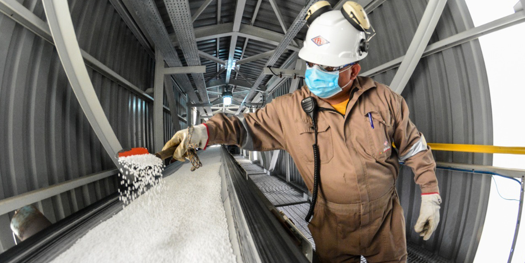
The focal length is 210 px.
dist the blue face mask at (322, 81) to the white hard hat at (334, 41)?
Options: 15.8 cm | 8.2 cm
15.8 cm
Can you tell how far the coiled black cable at (315, 174) is from the camera?
Options: 79.7 cm | 156.4 cm | 307.0 cm | 40.6 cm
79.7 cm
what is distance between the coiled black cable at (315, 174) and the safety glasses at (329, 67)
Options: 42.5 cm | 20.0 cm | 90.6 cm | 9.4 cm
42.5 cm
How far is the spot at (380, 121) from me, looking through this camera?
Options: 79.0 cm | 37.0 cm | 361.0 cm | 168.9 cm
79.0 cm
distance camera the white hard hat at (334, 41)
Options: 127.9 cm | 82.7 cm
82.7 cm
